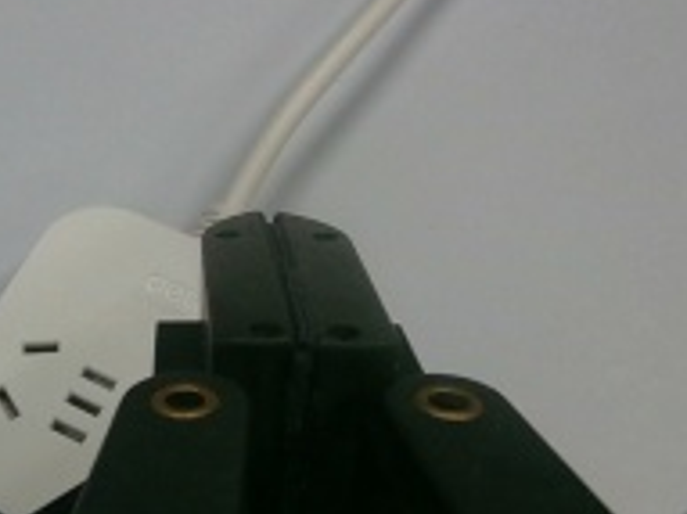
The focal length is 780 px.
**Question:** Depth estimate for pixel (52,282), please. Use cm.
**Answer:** 16.7cm

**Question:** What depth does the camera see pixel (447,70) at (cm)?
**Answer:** 26.1cm

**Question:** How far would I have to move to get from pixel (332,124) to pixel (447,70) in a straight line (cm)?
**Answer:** 4.4cm

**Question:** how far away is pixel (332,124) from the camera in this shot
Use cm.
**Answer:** 24.2cm

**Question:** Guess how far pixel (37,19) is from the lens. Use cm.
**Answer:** 24.0cm

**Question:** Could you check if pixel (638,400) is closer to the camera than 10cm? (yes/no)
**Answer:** no

